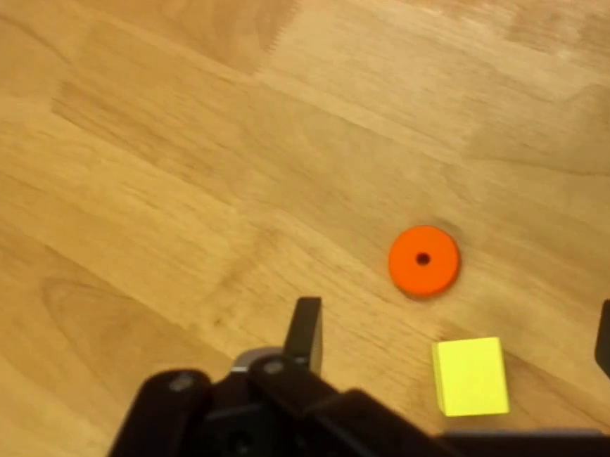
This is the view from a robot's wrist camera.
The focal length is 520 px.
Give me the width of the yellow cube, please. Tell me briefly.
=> About 31 mm, judging by the image.
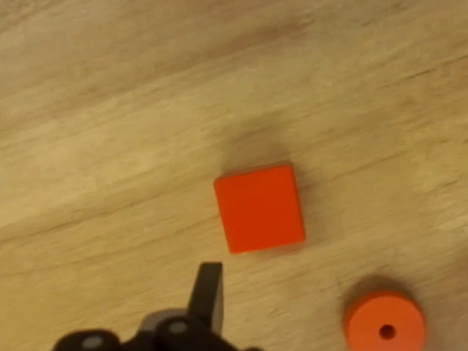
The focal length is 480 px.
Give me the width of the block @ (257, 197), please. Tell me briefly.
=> About 32 mm, judging by the image.
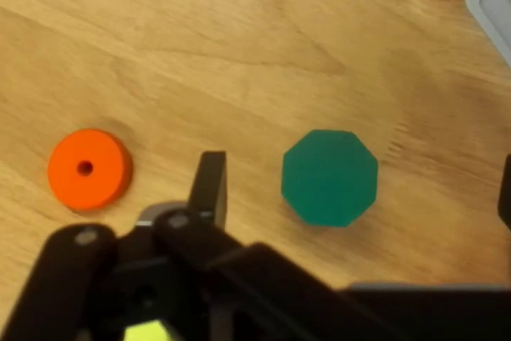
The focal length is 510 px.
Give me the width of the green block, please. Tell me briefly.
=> About 36 mm, judging by the image.
